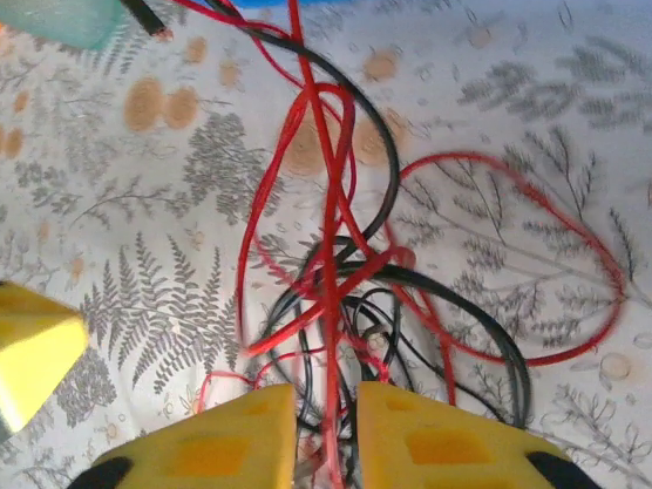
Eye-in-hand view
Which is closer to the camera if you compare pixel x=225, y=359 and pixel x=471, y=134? pixel x=471, y=134
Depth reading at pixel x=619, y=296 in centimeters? 17.0
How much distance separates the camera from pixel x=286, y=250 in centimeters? 24.7
